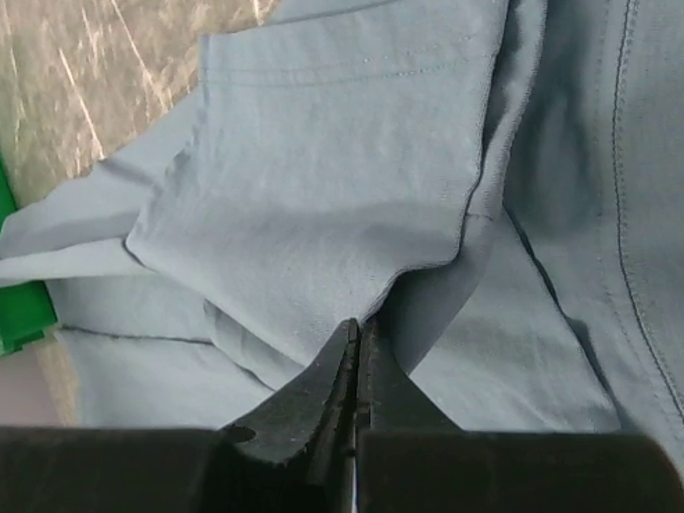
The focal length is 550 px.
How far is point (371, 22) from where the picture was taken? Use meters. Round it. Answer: I'd say 0.20 metres.
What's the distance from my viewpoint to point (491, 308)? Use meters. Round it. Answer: It's roughly 0.20 metres from the lens.
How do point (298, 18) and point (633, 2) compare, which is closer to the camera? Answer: Point (633, 2) sits closer.
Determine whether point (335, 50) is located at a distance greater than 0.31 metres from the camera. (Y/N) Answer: N
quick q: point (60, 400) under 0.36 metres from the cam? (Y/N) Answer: N
